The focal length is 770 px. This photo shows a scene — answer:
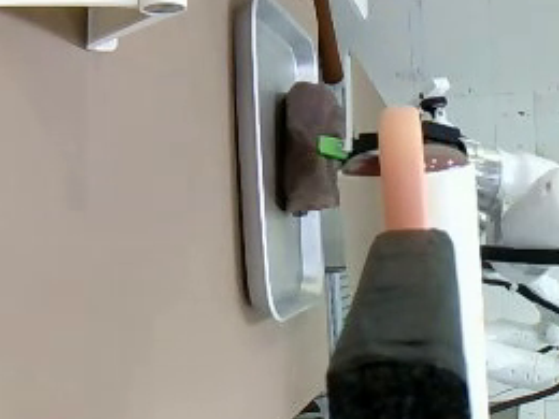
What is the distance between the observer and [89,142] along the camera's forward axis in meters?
0.50

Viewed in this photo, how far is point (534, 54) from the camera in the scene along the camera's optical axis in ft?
13.49

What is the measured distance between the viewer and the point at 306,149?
906 millimetres

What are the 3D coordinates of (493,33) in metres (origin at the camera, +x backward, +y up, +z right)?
(-4.182, 1.013, 1.162)

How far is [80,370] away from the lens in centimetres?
46.6

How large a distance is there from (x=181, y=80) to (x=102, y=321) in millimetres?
245

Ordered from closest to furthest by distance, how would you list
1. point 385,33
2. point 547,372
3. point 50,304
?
1. point 50,304
2. point 547,372
3. point 385,33

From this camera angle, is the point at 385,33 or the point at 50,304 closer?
the point at 50,304

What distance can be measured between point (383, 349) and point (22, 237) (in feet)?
1.18

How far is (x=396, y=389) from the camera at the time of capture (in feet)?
0.30

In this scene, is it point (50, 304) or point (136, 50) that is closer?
point (50, 304)

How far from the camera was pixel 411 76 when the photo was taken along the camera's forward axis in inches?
168.93

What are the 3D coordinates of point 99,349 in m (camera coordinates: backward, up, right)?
(-0.496, -0.088, -0.119)

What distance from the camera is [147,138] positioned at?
1.938 ft

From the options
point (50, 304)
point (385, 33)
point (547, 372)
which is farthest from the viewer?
point (385, 33)

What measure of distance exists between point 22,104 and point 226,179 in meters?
0.36

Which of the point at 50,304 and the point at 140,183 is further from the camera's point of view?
the point at 140,183

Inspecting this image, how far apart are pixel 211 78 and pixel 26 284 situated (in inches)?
14.46

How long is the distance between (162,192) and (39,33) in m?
0.20

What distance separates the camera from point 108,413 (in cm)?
49.5

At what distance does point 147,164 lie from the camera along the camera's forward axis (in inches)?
23.08

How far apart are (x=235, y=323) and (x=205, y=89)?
0.23 metres

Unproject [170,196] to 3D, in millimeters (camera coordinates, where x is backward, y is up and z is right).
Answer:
(-630, 12, -89)
